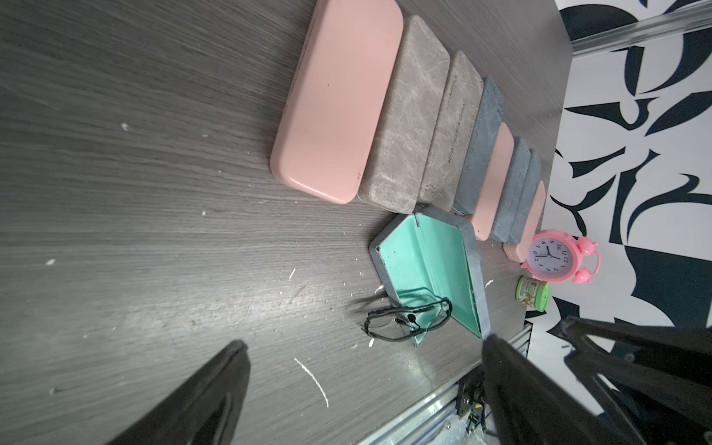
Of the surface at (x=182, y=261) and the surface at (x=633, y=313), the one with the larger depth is the surface at (x=633, y=313).
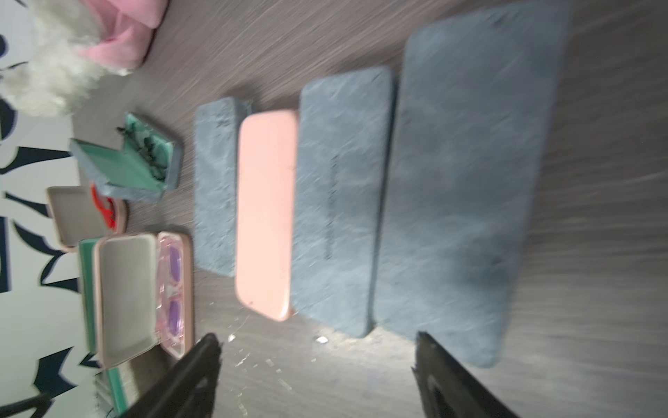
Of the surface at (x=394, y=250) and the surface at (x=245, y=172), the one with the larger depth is the surface at (x=245, y=172).
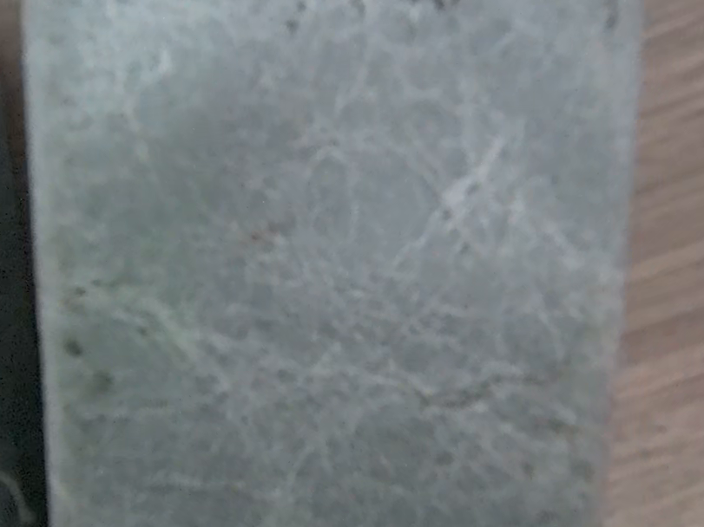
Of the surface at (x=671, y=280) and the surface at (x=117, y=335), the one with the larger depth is the surface at (x=671, y=280).
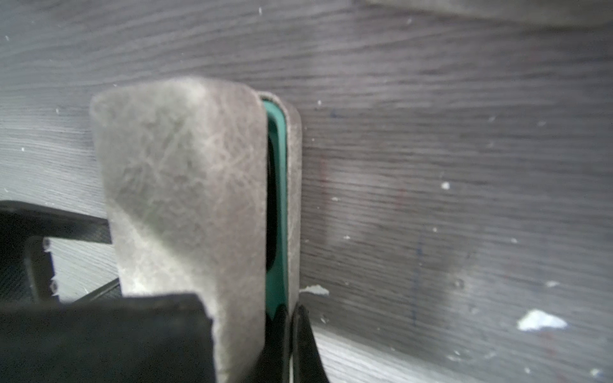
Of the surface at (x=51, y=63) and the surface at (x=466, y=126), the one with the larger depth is the surface at (x=51, y=63).
